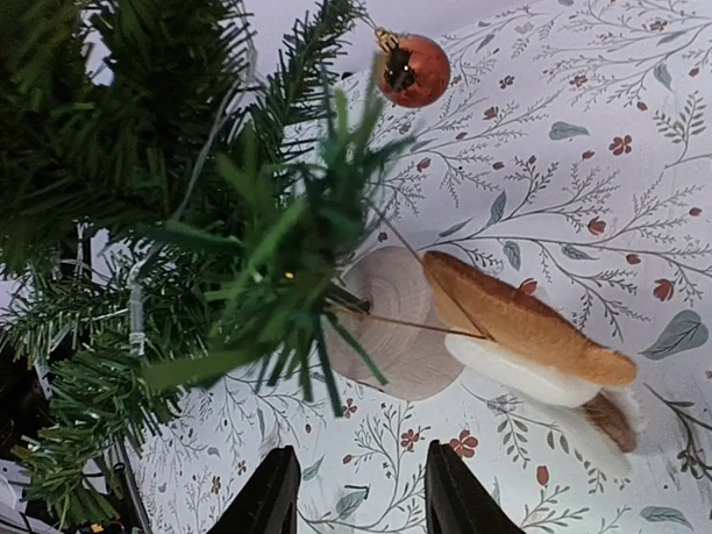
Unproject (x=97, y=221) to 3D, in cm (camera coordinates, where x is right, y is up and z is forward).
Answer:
(-8.8, 1.5, 11.4)

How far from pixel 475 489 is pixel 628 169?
0.21 metres

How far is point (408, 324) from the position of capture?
20.7 cm

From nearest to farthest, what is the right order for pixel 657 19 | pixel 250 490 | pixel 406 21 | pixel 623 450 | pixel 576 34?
1. pixel 250 490
2. pixel 623 450
3. pixel 657 19
4. pixel 576 34
5. pixel 406 21

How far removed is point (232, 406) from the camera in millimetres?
366

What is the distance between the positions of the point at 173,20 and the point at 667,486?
10.35 inches

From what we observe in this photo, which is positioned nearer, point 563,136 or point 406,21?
point 563,136

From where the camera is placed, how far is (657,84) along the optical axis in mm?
193

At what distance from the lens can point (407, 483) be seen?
201 millimetres

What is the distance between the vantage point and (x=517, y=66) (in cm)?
30.7

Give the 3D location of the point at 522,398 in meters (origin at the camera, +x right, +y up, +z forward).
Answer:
(0.084, -0.067, 0.181)

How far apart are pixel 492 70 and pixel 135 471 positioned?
2.229 feet

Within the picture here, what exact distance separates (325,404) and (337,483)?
0.06 m

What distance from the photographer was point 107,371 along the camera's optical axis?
4.93 inches

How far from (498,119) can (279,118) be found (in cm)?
20.0

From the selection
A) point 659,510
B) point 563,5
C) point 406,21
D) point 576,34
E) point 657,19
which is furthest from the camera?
point 406,21

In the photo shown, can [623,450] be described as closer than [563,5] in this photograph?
Yes

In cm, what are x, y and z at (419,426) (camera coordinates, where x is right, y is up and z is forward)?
(3.7, -9.2, 21.6)

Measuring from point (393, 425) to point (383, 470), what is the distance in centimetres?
2.9

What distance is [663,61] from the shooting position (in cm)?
19.4

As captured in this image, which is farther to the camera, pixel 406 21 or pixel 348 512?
pixel 406 21

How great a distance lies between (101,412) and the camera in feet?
0.38

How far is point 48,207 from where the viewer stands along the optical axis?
10.1cm
